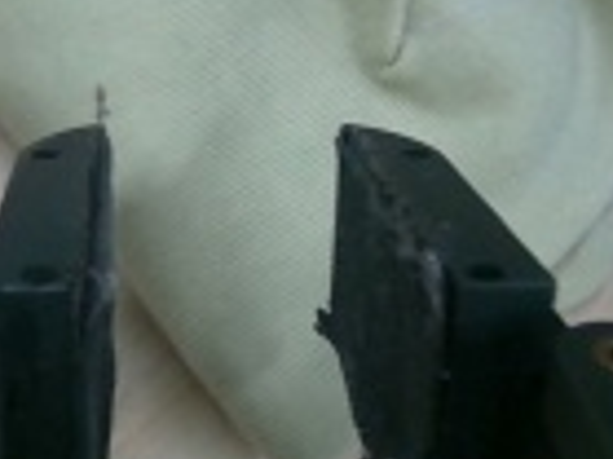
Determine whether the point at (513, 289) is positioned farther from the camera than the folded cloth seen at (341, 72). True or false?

false

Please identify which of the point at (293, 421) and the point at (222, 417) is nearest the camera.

point at (293, 421)

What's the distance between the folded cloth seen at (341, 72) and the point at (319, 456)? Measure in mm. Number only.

54

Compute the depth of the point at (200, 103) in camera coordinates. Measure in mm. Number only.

125

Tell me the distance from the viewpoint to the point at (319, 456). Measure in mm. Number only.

113

